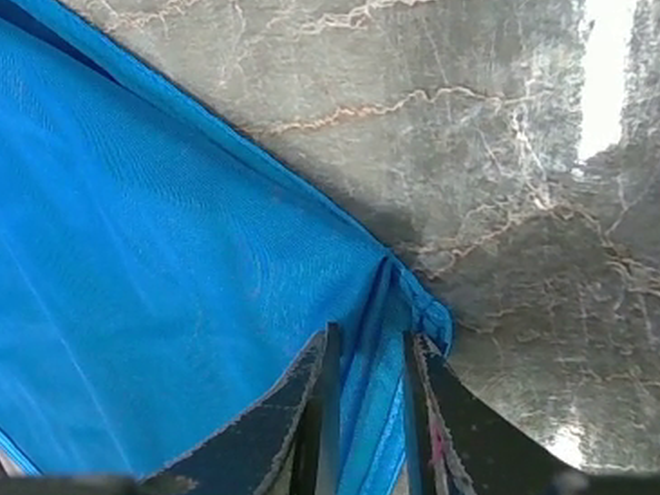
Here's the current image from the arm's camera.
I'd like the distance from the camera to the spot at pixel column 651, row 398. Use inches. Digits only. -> 4.7
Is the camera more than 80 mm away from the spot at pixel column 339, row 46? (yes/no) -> Yes
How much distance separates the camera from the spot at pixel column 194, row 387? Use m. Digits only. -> 0.226
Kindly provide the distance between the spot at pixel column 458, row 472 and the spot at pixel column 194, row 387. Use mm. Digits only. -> 161
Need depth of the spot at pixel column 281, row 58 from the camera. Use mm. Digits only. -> 148
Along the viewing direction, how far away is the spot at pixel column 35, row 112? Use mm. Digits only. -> 209
